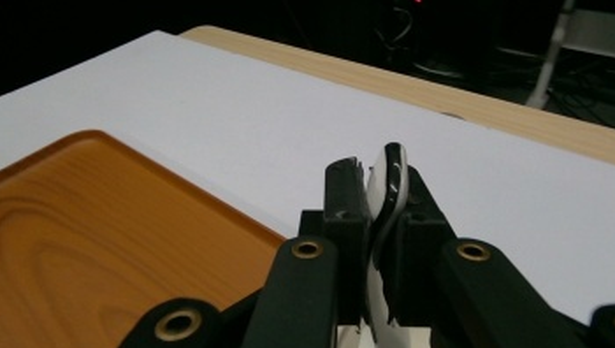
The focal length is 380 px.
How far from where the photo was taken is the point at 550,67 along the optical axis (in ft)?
4.72

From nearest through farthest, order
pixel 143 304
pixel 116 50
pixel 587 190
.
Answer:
pixel 143 304, pixel 587 190, pixel 116 50

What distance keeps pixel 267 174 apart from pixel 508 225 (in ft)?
0.73

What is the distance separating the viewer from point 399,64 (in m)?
1.73

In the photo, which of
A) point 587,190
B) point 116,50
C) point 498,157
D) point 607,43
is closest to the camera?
point 587,190

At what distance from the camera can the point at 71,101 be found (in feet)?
1.76

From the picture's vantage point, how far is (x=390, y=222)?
0.270ft

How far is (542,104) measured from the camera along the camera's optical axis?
154.8cm

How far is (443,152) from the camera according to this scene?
38.0 centimetres

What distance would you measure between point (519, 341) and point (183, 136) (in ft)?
1.43

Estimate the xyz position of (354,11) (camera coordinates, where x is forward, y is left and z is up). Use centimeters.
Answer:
(146.3, -18.3, 63.7)

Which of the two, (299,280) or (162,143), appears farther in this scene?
(162,143)

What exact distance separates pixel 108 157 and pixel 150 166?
62 mm

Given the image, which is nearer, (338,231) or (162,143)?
(338,231)

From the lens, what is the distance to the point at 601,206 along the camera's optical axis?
0.31 metres

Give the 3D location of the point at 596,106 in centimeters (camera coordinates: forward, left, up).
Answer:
(157.3, -125.9, 29.4)

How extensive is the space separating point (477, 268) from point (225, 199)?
0.32 m

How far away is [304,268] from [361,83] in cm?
49.2

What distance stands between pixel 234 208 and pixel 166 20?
103.4 centimetres

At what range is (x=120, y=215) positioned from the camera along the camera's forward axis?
0.36m

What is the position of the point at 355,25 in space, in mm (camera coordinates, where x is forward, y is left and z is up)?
(1498, -194, 594)

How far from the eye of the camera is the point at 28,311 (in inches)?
11.66
